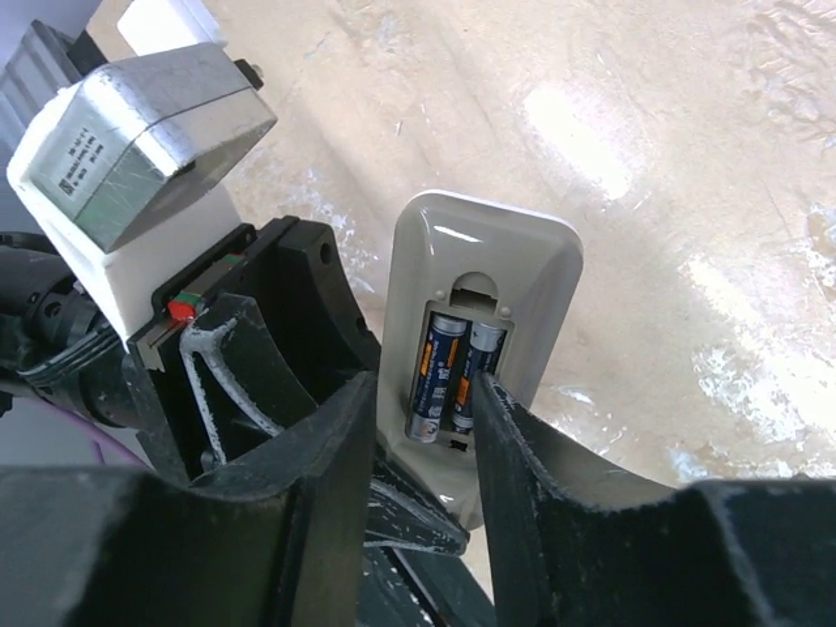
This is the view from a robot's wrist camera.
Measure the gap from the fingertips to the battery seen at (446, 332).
18mm
